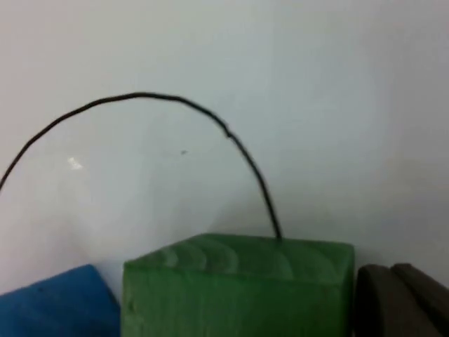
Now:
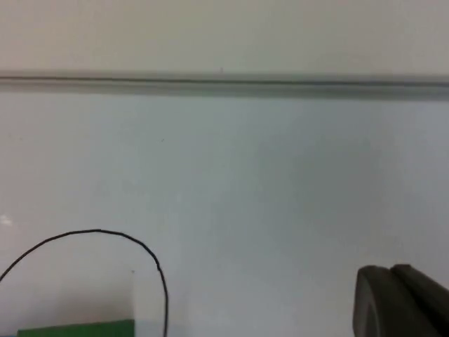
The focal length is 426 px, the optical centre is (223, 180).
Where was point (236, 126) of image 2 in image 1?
out of view
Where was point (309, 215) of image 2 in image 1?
out of view
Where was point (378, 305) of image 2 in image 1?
on the gripper
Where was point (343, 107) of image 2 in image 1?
out of view
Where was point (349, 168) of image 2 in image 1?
out of view
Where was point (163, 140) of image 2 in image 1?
out of view
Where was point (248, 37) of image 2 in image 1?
out of view
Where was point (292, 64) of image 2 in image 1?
out of view
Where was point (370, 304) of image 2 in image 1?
on the gripper
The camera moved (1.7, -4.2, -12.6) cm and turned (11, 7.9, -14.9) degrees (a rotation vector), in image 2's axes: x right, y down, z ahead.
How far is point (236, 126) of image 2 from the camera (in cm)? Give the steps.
Same point in image 1: out of view, so can't triangulate
Estimated depth: about 28.0 cm
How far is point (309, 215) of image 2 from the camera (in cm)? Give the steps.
Same point in image 1: out of view, so can't triangulate
Estimated depth: about 26.1 cm
